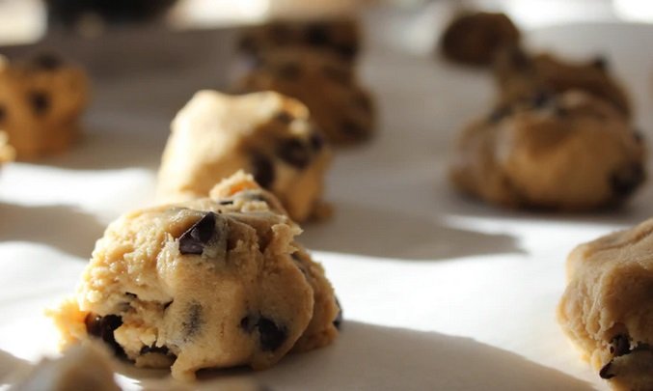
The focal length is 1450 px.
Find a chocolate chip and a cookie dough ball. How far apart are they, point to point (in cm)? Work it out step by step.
Chocolate chip: at (198, 235), depth ≈ 22.0 cm
Cookie dough ball: at (203, 286), depth ≈ 22.1 cm
Gap in the image plane ≈ 0.8 cm
Depth gap = 22.1 - 22.0 = 0.1 cm
Distance = √(gap in the image plane² + depth gap²) = √(0.8² + 0.1²) = 0.8 cm
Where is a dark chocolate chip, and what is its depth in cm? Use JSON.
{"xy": [105, 330], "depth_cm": 22.7}
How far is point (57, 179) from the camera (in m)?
0.34
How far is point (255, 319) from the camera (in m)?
0.23
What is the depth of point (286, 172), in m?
0.30
